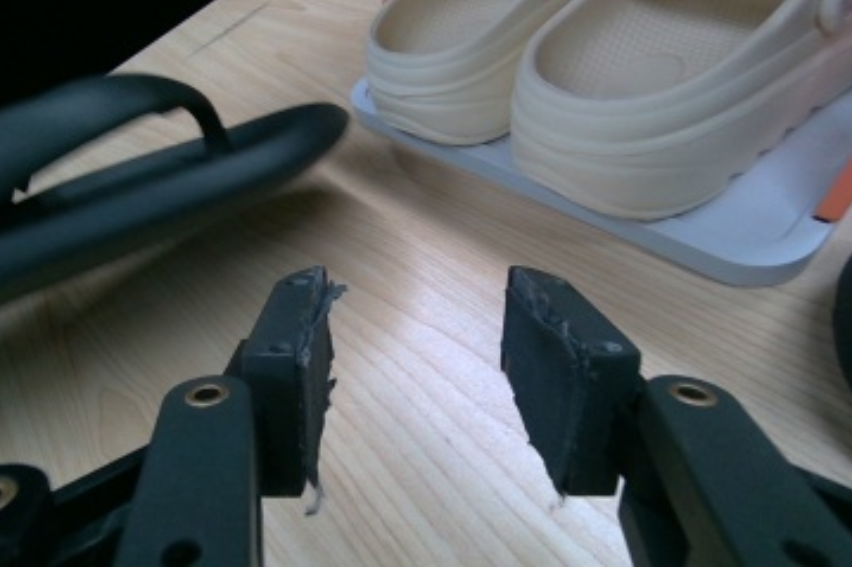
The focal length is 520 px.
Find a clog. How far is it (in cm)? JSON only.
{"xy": [656, 115], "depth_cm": 16.5}
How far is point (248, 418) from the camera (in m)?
0.065
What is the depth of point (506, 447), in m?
0.177
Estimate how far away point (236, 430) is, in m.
0.063
